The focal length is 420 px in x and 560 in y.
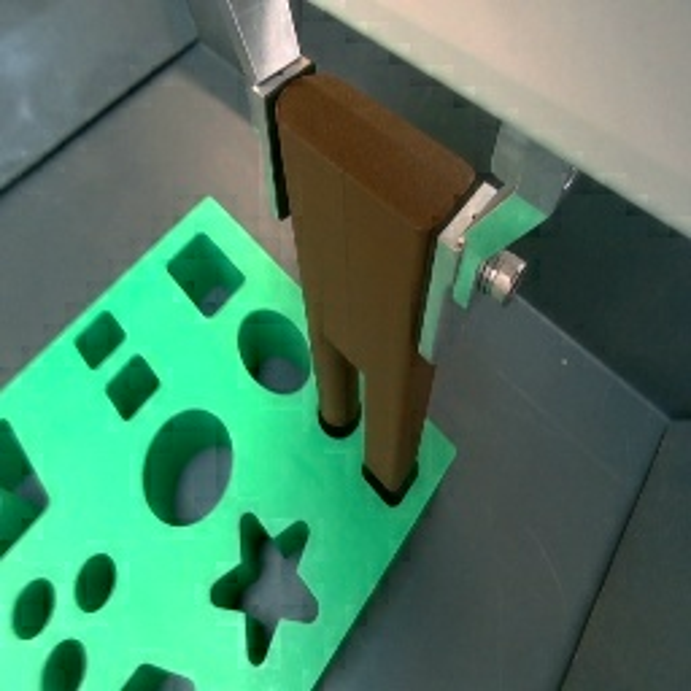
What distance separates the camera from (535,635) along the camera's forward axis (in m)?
0.257

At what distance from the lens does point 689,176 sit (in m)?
0.060

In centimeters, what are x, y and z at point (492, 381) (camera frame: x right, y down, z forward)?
(11.9, 2.1, 32.2)

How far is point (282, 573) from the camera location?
0.268 m

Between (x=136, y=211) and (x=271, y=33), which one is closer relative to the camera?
(x=271, y=33)

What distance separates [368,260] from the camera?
0.429 feet

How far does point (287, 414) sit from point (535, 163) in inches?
7.89

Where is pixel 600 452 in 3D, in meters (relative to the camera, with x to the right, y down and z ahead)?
(0.189, 0.058, 0.300)

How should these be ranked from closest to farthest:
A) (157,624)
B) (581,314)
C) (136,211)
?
(157,624)
(581,314)
(136,211)

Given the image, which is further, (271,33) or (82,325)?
(82,325)

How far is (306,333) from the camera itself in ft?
0.929

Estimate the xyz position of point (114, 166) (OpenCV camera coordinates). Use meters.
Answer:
(-0.224, -0.135, 0.419)

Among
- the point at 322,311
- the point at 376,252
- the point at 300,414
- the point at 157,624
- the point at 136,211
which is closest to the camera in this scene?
the point at 376,252

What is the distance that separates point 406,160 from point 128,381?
241 mm

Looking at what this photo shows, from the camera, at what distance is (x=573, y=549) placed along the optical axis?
0.276 m

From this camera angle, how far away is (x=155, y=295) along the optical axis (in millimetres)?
299

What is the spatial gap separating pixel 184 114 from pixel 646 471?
1.576 ft

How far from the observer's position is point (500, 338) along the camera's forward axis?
0.336 meters

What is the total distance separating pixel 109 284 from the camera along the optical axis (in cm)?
36.5

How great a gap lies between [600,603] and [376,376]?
0.203 meters

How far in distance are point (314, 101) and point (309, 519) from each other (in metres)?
0.170

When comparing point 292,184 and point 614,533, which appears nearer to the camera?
point 292,184
